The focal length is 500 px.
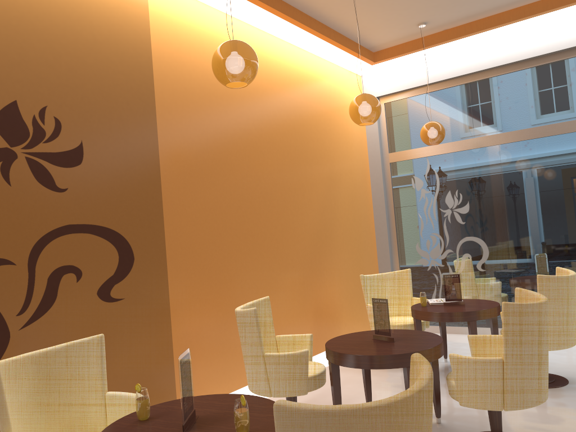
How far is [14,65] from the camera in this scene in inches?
131

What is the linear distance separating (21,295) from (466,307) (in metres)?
3.91

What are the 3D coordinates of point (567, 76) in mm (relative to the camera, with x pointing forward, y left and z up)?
(6064, -3402, 1692)

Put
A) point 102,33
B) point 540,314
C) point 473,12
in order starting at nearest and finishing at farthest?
point 540,314 < point 102,33 < point 473,12

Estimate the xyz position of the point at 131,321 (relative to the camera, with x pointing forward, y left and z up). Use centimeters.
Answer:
(390, 122, -82)

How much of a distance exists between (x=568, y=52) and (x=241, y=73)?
16.0 feet

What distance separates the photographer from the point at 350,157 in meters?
7.07

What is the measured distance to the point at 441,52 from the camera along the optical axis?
6864mm

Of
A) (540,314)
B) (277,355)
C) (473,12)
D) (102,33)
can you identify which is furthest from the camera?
(473,12)

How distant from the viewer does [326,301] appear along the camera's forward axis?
621 centimetres

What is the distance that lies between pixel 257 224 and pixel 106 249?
6.02ft

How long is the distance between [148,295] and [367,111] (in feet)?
8.10

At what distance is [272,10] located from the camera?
513cm

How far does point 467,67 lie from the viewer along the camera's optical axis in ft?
21.9

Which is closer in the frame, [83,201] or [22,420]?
[22,420]

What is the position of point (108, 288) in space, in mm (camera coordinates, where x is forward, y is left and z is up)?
(3758, 1350, -549)

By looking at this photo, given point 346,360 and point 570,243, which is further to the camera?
point 570,243

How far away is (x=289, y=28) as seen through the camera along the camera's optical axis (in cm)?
566

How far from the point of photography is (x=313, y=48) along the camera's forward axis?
6312 millimetres

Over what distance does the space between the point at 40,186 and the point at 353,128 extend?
4769mm

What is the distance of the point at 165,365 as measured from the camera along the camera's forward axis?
4.12 m

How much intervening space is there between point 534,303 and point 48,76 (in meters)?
3.57

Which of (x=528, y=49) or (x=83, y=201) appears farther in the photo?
(x=528, y=49)
